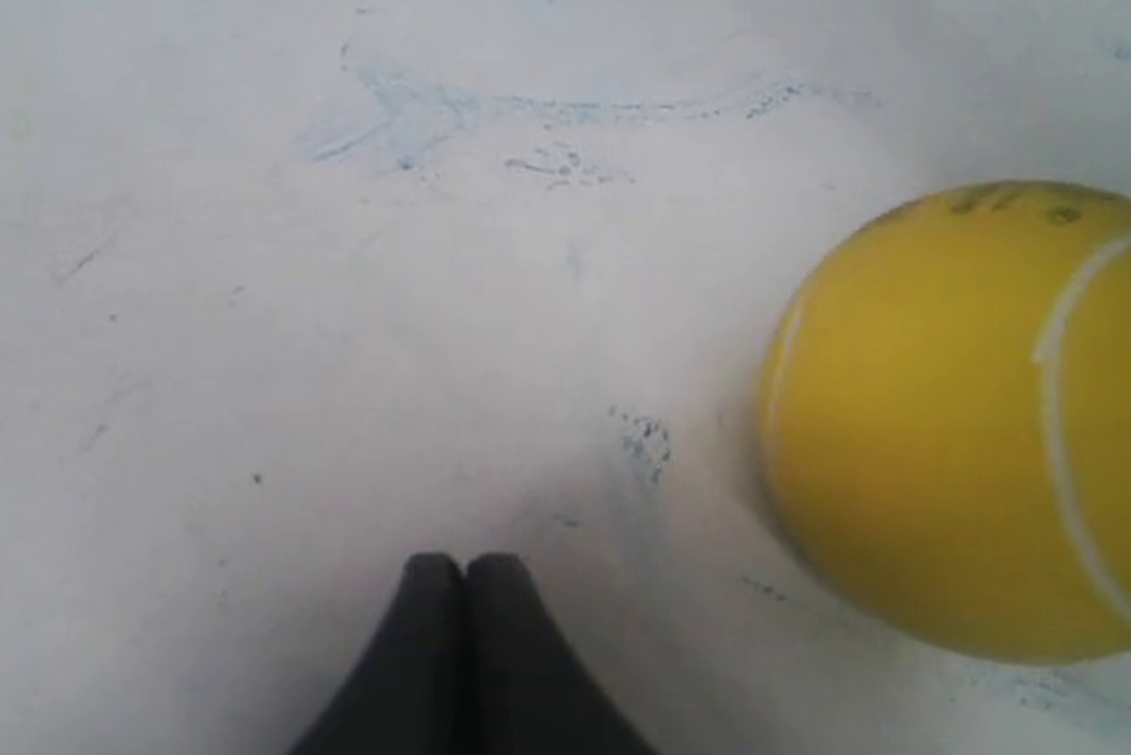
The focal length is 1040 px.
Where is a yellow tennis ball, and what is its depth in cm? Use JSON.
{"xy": [944, 430], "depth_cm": 10.6}
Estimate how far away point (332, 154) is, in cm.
15.6
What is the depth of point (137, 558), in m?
0.120
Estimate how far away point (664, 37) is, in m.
0.190
